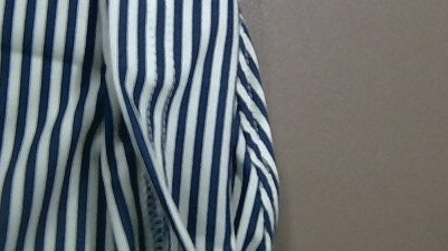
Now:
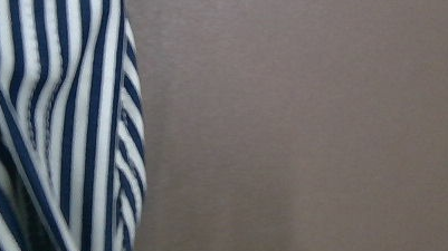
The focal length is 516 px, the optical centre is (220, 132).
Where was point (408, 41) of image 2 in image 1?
out of view
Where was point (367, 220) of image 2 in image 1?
out of view
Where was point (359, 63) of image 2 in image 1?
out of view
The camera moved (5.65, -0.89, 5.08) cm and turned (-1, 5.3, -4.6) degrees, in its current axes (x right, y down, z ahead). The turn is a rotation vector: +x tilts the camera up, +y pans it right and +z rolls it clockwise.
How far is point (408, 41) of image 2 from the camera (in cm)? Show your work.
Match in image 1: out of view, so can't triangulate
Depth by eye ~ 21.9 cm
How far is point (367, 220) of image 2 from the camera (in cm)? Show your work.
Match in image 1: out of view, so can't triangulate
Depth by eye ~ 19.8 cm
